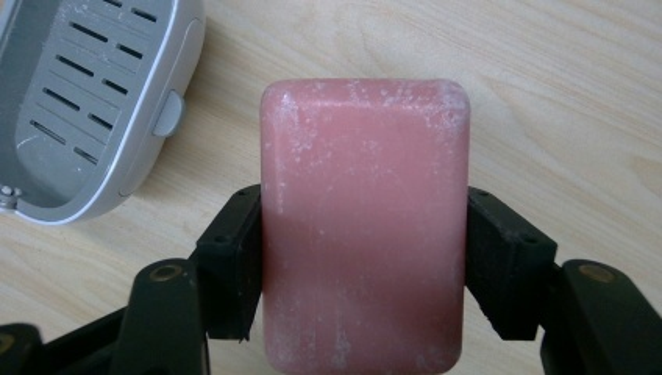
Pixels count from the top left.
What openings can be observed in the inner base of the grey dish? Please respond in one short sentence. The inner base has narrow, elongated slots arranged in rows.
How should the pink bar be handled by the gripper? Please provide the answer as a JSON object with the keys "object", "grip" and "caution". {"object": "pink bar", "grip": "Hold it by its two opposite long sides with even, moderate pressure.", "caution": "Avoid squeezing too hard, as the bar may be dented, and keep it dry, as it may become slippery."}
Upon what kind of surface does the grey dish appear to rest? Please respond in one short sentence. It appears to rest on a light-coloured surface with a wood-grain appearance.
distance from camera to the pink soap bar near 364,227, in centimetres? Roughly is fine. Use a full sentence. The distance from the camera to the pink soap bar near 364,227 comes out to 8 centimetres.
